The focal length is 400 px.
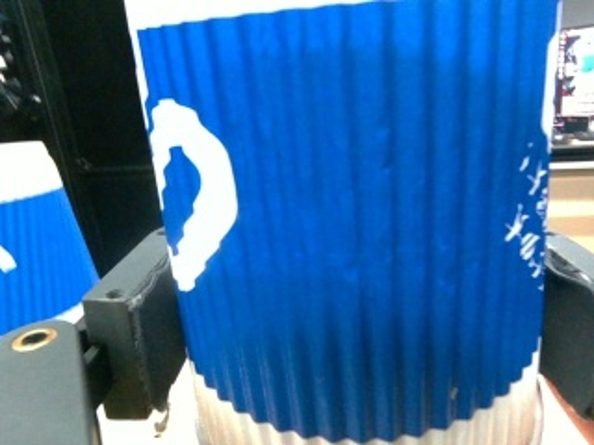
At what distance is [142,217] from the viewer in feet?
4.419

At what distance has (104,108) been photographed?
49.77 inches

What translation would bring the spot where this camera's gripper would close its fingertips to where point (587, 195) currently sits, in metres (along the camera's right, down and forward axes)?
(0.964, -0.097, 1.188)

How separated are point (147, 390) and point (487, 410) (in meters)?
0.056

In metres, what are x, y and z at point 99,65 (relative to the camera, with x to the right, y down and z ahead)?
(-0.584, -0.466, 1.222)

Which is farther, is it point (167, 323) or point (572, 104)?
point (572, 104)

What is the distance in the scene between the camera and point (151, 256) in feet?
0.268

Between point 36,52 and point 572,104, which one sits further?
point 572,104

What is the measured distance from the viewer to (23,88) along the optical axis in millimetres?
1160

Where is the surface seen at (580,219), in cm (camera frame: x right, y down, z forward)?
(97.3, -1.0, 132.9)

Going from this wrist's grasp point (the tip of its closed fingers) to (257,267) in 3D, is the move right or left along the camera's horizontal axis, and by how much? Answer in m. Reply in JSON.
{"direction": "left", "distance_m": 0.020}

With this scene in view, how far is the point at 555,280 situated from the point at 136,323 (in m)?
0.075

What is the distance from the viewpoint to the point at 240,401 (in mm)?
62

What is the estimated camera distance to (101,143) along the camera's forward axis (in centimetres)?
130.2

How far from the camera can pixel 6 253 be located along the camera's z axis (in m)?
0.159

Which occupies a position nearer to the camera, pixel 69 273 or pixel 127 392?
pixel 127 392

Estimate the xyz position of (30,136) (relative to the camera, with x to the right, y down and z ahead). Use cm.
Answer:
(-77.9, -25.3, 121.7)

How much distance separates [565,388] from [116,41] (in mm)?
1379

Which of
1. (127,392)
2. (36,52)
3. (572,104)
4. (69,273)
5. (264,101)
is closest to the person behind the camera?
(264,101)

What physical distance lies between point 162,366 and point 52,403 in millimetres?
26

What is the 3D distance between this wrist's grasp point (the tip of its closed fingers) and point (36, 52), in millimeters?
1358

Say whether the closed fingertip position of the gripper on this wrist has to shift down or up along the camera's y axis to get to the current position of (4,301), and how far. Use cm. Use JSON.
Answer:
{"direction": "down", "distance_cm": 2.4}

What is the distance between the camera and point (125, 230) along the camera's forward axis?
53.89 inches

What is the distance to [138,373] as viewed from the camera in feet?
0.229

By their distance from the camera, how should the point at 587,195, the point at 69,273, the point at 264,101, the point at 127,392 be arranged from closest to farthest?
the point at 264,101, the point at 127,392, the point at 69,273, the point at 587,195

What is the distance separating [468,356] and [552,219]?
5.112 ft

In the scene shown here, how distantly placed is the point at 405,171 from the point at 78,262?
0.177 metres
